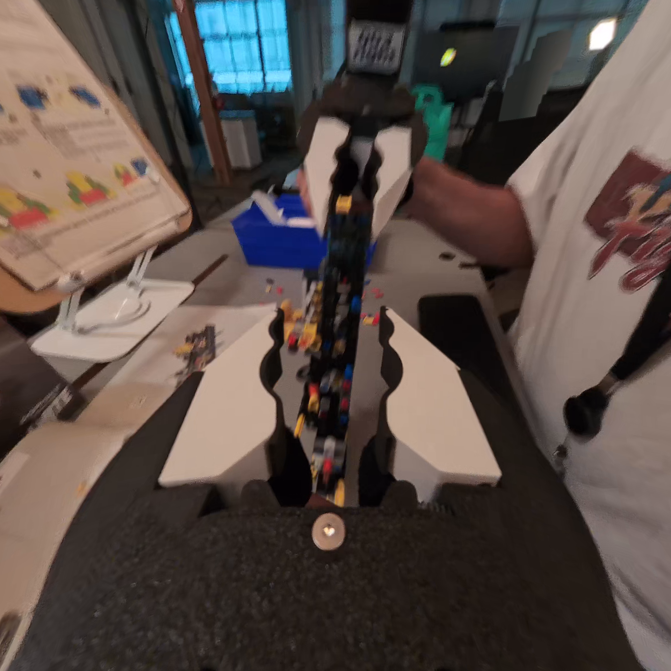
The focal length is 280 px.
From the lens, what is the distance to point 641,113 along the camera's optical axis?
20.9 cm

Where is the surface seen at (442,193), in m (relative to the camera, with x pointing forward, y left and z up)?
(0.338, -0.129, 0.171)

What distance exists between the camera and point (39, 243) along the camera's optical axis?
0.32 metres

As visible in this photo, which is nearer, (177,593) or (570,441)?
(177,593)

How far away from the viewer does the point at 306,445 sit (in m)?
0.30

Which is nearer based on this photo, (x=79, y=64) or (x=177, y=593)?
(x=177, y=593)

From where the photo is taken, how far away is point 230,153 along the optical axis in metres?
4.67

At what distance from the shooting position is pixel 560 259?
28.5 centimetres

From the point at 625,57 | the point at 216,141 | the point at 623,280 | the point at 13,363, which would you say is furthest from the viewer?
the point at 216,141

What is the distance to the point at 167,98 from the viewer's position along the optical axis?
4.52m

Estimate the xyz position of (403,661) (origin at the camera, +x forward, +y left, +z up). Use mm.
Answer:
(37, -9, -43)

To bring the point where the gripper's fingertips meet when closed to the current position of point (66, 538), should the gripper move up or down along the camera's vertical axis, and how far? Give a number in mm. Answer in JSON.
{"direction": "down", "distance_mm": 52}

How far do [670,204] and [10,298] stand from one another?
1.862 feet

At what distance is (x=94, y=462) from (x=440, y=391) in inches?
13.84

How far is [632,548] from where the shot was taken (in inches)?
8.09

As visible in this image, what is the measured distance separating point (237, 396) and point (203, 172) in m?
5.73

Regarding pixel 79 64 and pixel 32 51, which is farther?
pixel 79 64

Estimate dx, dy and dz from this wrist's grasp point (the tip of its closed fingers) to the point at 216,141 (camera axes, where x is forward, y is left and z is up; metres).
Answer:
(3.657, 1.606, 2.618)

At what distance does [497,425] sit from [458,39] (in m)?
6.92

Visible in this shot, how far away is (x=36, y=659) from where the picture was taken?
40 millimetres

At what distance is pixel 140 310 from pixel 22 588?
1.279 ft

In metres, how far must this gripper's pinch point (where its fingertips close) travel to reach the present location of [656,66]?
0.30

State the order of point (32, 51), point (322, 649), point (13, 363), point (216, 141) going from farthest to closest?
1. point (216, 141)
2. point (32, 51)
3. point (13, 363)
4. point (322, 649)

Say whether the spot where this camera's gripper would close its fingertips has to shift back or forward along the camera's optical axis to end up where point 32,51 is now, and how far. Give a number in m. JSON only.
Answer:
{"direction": "forward", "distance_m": 0.199}

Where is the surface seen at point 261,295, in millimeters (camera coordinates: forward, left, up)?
(551, 145, 78)

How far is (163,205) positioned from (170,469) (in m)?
0.54

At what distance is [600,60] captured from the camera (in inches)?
165.50
